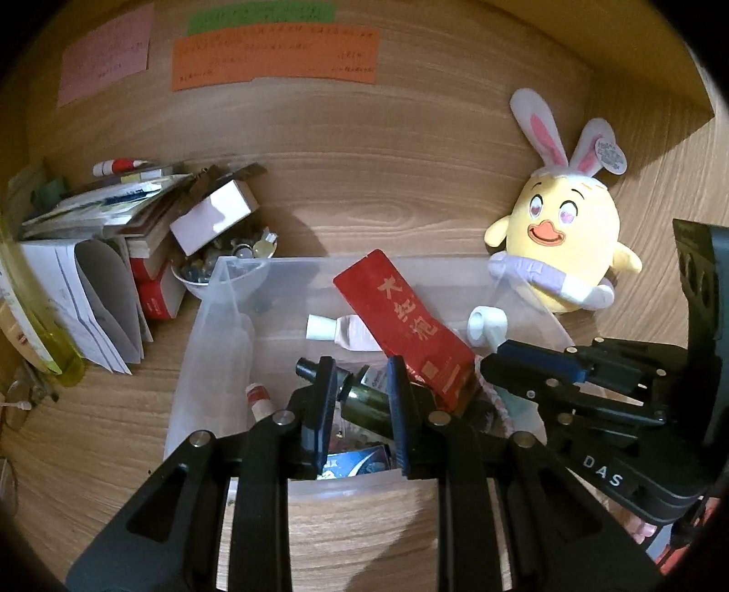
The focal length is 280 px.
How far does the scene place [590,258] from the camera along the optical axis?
0.227 metres

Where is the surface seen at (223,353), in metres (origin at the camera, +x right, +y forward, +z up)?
(-0.097, 0.173, -0.041)

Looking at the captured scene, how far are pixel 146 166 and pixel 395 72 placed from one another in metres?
0.273

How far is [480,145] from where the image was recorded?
286 millimetres

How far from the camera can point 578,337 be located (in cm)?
28.1

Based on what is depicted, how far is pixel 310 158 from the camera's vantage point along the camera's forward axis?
0.866ft

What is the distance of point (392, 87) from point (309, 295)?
22.5 centimetres

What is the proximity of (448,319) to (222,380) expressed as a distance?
0.712 feet

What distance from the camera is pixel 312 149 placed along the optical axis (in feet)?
0.848

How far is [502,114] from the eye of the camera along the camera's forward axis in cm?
26.1

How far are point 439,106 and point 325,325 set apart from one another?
26.1 cm

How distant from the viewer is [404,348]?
0.188m

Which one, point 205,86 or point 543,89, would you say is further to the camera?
point 543,89

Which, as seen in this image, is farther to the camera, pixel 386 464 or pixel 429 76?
pixel 429 76

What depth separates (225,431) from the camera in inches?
5.58

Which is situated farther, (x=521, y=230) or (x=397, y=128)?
(x=521, y=230)

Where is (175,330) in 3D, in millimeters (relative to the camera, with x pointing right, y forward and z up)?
(-186, 228, -35)
